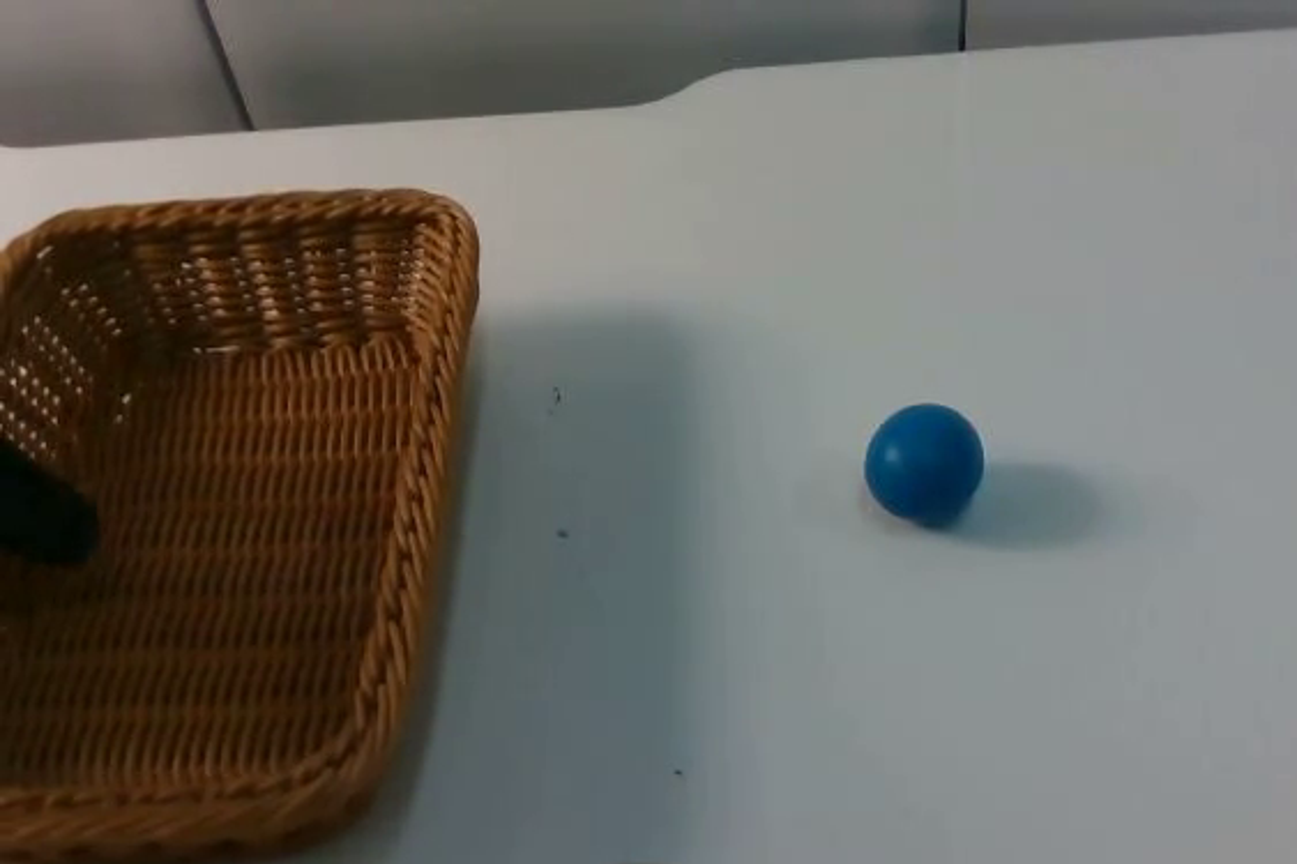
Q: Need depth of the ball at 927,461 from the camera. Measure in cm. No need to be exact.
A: 48 cm.
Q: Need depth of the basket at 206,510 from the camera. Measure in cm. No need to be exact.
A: 53 cm.
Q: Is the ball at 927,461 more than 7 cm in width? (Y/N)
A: N.
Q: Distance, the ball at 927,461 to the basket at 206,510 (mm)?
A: 269 mm.
